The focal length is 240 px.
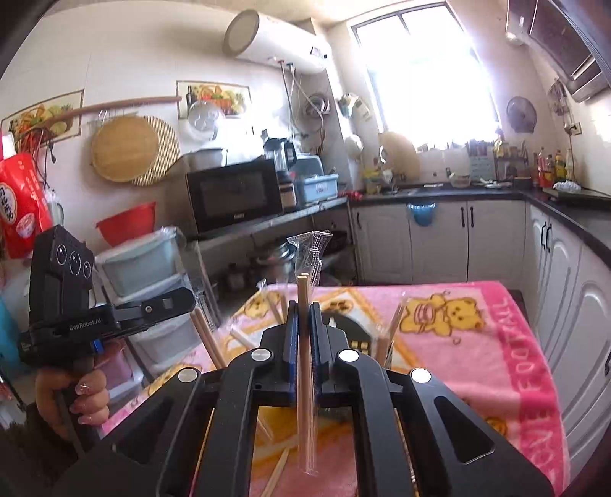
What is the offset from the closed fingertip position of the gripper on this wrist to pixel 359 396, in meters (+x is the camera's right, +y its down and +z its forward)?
(0.016, 0.008, -0.068)

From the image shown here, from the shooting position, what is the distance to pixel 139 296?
27.21 inches

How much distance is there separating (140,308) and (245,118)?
5.336 feet

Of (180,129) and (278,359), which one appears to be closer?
(278,359)

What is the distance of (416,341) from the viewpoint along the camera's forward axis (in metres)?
0.42

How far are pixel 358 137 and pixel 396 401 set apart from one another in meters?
2.11

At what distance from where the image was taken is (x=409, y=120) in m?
1.73

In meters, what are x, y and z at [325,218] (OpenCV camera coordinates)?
(0.184, -0.264, 1.882)

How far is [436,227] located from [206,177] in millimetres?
1340

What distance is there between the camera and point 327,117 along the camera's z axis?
179.7 cm

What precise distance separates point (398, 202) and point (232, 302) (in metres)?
1.19

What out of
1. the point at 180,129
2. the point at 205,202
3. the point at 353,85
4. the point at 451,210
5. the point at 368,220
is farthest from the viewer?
the point at 353,85

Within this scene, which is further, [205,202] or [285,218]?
[285,218]

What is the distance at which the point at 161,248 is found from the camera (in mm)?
757

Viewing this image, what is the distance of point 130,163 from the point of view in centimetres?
85.9

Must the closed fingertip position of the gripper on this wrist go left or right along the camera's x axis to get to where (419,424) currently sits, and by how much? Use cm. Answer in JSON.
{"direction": "right", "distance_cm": 3.4}

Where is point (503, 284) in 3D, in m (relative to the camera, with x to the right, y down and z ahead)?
(1.318, 0.217, 1.112)

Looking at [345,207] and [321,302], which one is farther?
[345,207]

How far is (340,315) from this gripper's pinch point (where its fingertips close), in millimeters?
195

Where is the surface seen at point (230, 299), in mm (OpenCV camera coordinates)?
(-381, 248, 1166)

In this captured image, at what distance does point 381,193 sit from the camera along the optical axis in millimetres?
1697

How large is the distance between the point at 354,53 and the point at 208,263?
2.35 m

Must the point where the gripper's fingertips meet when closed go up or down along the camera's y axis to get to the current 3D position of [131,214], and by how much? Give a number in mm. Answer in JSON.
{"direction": "up", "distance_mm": 172}

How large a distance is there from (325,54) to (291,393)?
2.22 meters

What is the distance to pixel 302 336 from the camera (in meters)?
0.11

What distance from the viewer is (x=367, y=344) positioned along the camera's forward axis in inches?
11.70

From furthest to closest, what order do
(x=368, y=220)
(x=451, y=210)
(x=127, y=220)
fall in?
(x=368, y=220), (x=451, y=210), (x=127, y=220)
